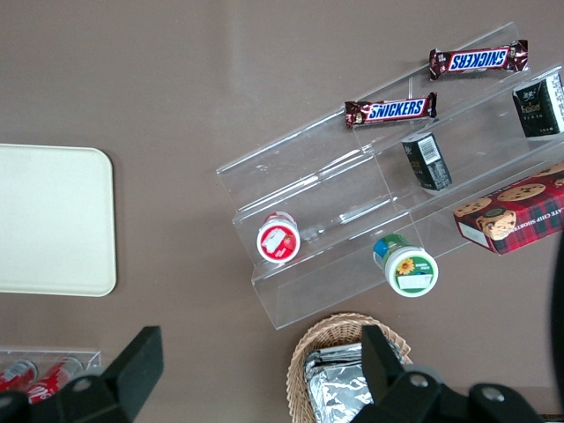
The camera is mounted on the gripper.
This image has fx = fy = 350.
depth of the point at x=337, y=75 (centimeters):
54.5
the point at x=211, y=224 camera depth (centimeters):
58.9
the point at x=211, y=224 → the point at x=245, y=293 length (centimeters):
13.6
